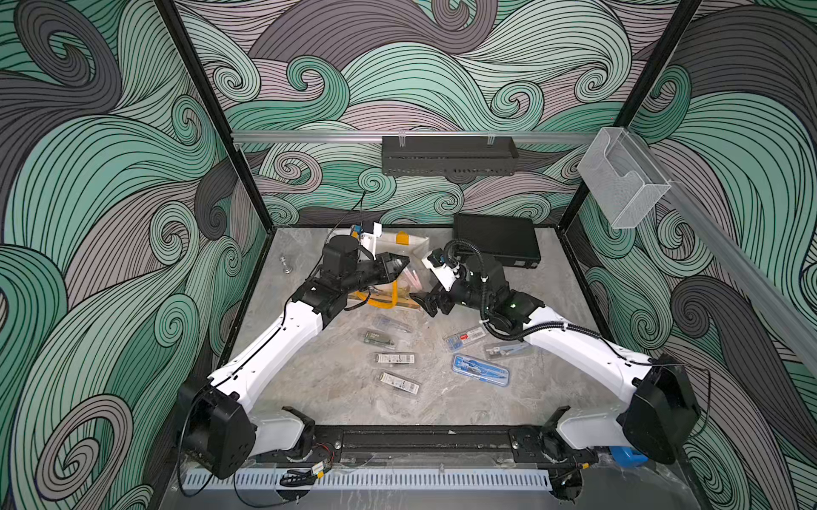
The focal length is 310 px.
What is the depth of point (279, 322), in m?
0.504
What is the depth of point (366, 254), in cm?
60.4
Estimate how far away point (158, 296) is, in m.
0.719
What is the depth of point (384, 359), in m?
0.871
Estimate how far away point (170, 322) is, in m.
0.757
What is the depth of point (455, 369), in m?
0.865
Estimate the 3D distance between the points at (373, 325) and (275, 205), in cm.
63.0
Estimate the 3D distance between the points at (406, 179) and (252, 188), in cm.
55.4
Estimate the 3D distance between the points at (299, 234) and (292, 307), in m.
0.726
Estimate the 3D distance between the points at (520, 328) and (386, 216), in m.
0.793
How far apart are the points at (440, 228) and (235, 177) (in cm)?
75.5
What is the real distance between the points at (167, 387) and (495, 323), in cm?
78.0
